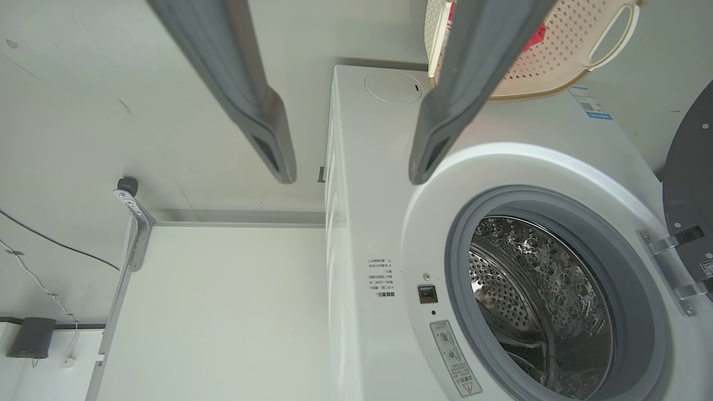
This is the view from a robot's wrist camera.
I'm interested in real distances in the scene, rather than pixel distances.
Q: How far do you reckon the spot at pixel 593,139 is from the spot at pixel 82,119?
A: Approx. 109.6 cm.
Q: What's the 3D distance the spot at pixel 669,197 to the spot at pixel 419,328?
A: Approx. 43.6 cm.
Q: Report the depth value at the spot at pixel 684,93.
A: Approx. 69.1 cm.
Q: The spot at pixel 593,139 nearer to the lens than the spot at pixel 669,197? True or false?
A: False.
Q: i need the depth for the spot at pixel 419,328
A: Approx. 33.1 cm.
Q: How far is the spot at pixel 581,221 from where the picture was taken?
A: Approx. 45.3 cm.
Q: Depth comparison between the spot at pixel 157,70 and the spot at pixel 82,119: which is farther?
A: The spot at pixel 82,119.
